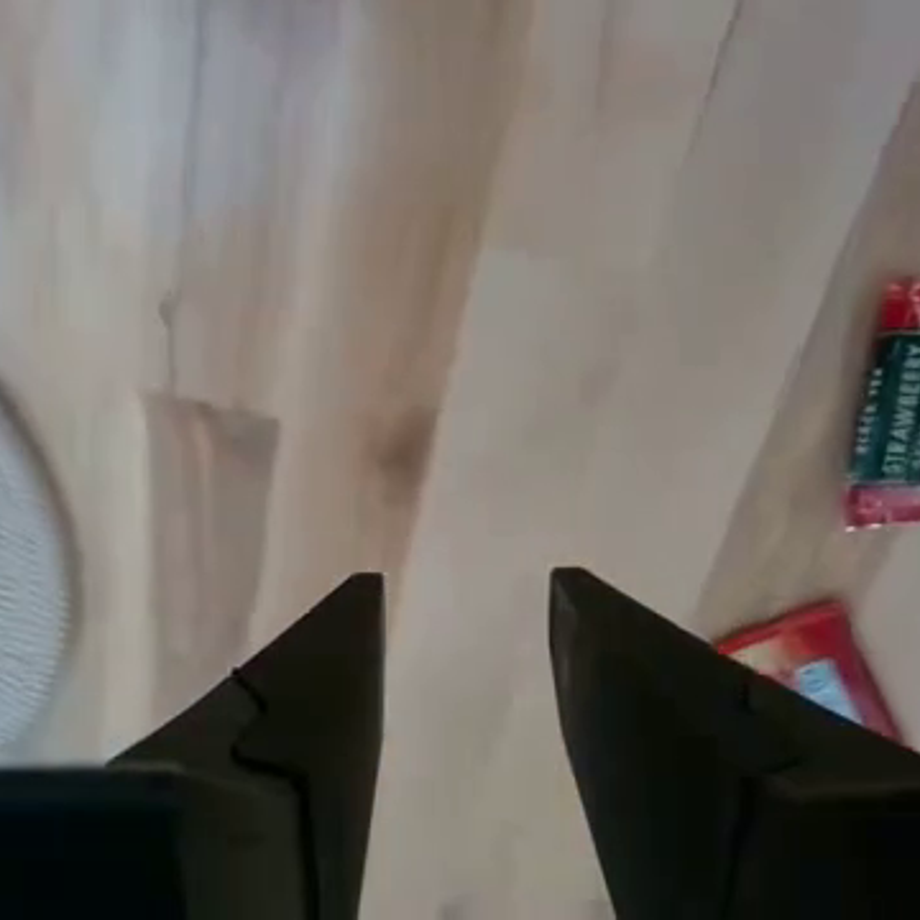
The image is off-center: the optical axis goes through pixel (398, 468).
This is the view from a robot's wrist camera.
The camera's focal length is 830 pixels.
Operator: In metres, what are the coordinates of the red tea sachet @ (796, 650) in a camera-aligned frame (x right, y down, z forward) whose origin is the gripper's fingertip point?
Robot: (0.112, 0.037, 0.142)
